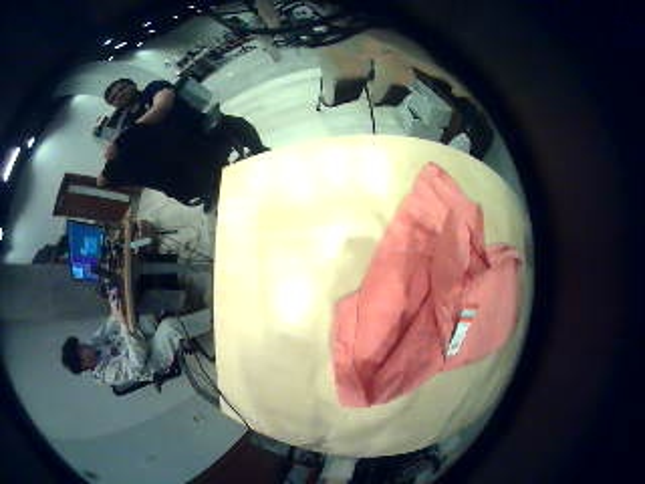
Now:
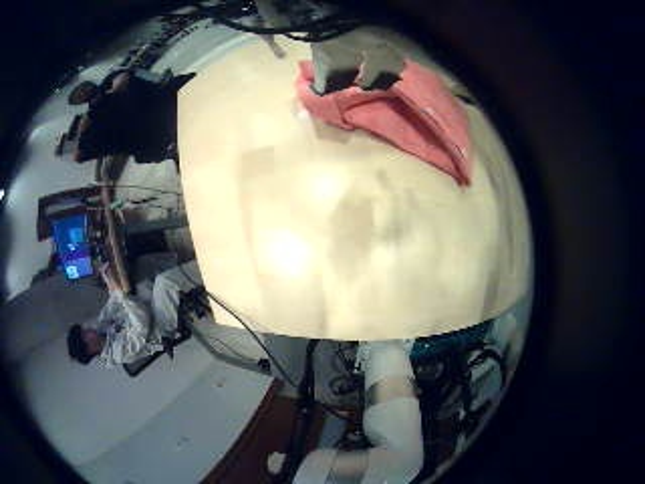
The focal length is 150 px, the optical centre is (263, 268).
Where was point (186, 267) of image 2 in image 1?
[193, 318]
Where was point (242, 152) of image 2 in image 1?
[282, 330]
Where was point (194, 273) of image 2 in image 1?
[199, 324]
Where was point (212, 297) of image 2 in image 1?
[223, 399]
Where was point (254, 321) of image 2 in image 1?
[255, 425]
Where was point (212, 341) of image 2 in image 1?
[198, 378]
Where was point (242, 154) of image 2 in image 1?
[281, 332]
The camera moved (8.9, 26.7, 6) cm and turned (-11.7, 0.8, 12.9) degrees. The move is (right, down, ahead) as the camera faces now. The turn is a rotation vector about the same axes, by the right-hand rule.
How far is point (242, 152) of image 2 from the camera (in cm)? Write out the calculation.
Match in image 1: (282, 330)
Lens distortion: too large to triangulate
Estimated depth: about 23.4 cm
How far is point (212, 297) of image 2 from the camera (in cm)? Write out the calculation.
Match in image 1: (223, 399)
Lens distortion: too large to triangulate
Estimated depth: about 37.9 cm
